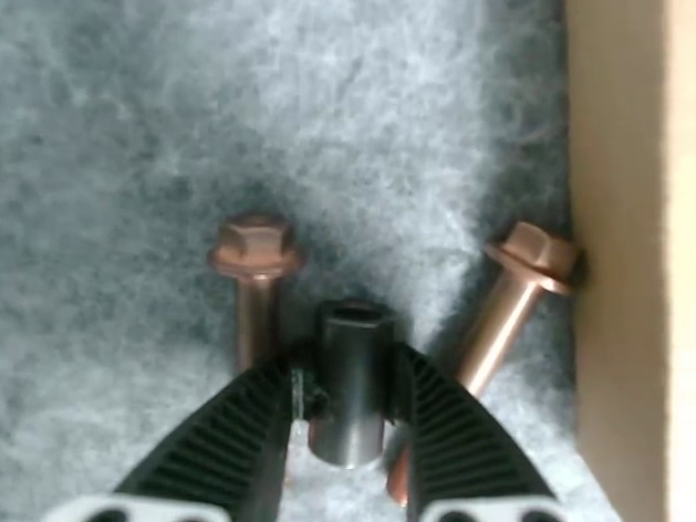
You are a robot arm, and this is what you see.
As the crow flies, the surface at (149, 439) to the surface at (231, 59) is 9 cm.
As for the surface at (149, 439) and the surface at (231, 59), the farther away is the surface at (149, 439).
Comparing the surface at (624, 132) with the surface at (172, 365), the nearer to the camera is the surface at (624, 132).
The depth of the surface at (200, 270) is 11 cm.
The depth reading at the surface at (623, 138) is 8 cm.
